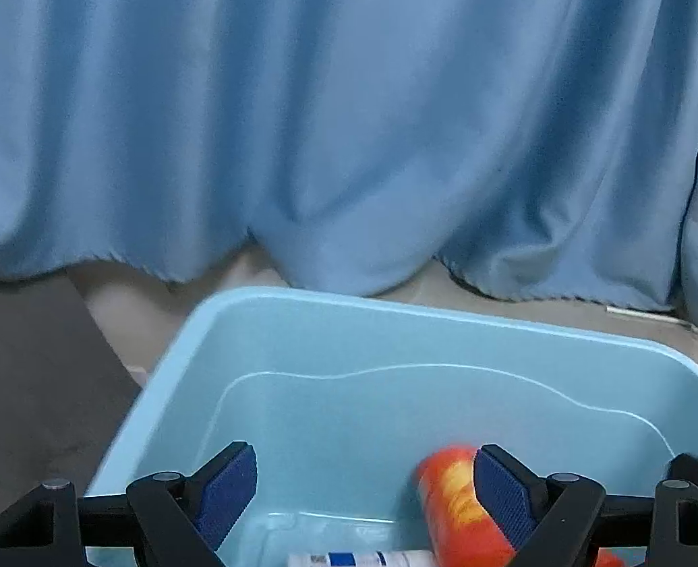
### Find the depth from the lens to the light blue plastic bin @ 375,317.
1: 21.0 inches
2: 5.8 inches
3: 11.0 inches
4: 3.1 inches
3

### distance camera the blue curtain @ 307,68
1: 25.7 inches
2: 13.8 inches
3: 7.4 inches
1

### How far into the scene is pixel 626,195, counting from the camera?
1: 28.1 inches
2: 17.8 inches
1

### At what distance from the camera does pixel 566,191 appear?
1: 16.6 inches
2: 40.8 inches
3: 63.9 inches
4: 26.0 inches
4

